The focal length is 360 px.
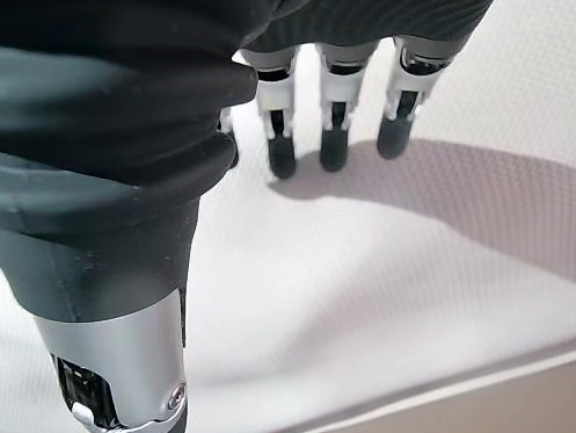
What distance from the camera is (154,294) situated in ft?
0.205

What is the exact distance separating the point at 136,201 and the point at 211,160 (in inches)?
0.55

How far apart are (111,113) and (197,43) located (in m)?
0.015

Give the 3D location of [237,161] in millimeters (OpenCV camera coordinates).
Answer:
(-26, -27, 186)

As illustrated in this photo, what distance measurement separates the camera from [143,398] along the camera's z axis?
6.9cm

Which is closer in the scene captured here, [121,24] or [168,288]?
[121,24]

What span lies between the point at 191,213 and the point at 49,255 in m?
0.022

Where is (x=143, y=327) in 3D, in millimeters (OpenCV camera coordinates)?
(-26, 20, 63)

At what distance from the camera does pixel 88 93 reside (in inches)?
1.68

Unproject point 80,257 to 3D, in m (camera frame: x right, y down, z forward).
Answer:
(-0.031, 0.006, 0.053)

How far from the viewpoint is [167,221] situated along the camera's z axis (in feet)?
0.192

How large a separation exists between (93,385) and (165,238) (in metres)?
0.033

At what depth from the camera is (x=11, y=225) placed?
47 mm

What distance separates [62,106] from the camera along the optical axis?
4.2cm

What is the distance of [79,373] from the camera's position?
6.4 cm

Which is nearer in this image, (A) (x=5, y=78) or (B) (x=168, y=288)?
(A) (x=5, y=78)

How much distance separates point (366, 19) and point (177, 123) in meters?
0.062

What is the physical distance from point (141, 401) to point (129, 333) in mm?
18

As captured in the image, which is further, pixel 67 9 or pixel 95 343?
pixel 95 343

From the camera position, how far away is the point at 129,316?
0.200 feet

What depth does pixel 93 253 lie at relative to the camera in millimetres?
54
